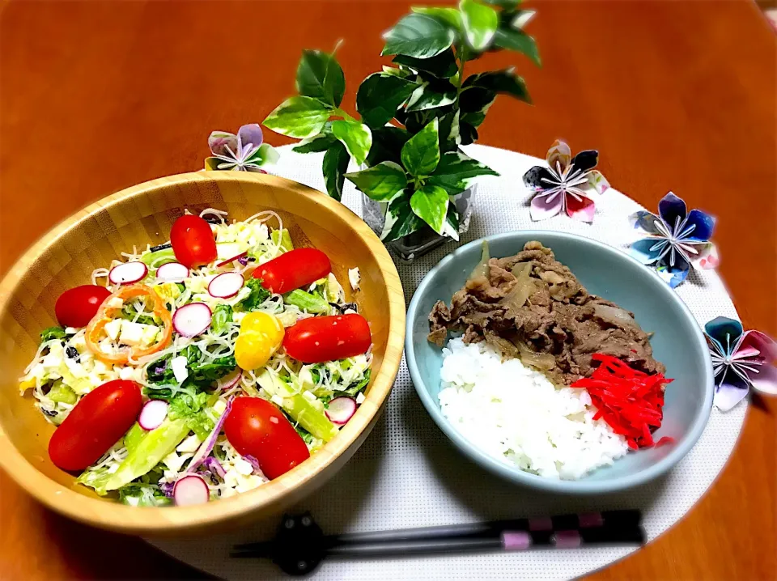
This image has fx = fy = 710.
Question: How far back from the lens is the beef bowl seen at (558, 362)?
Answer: 391 millimetres

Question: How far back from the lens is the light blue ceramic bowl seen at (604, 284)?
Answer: 425 millimetres

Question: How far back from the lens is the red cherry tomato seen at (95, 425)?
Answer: 333 millimetres

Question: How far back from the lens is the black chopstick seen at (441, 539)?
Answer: 351 millimetres

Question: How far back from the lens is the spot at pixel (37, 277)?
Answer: 364 millimetres

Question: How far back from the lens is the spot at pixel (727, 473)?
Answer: 386 millimetres

